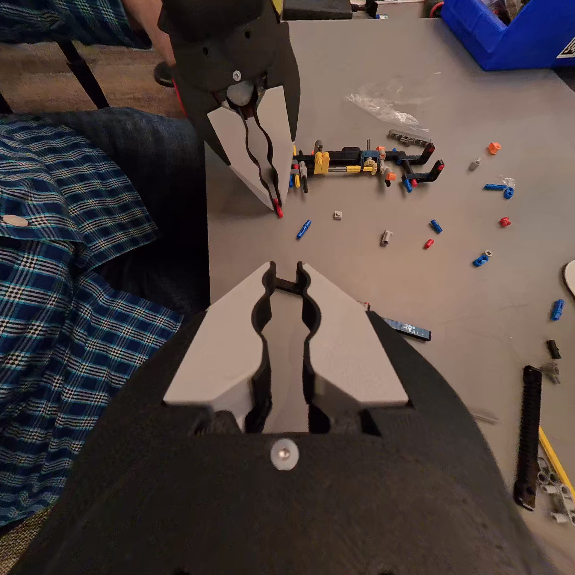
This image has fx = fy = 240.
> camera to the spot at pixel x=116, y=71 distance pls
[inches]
It's 57.6 in away.
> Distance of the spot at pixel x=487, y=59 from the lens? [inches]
Estimated at 14.9 in.
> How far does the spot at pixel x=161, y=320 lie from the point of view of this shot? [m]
0.239 m from the camera.
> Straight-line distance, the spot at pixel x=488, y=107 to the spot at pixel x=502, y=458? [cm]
~45.0 cm
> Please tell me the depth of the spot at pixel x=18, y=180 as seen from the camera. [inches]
6.6 in, roughly.
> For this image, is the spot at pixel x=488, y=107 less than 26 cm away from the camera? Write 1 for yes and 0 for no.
0
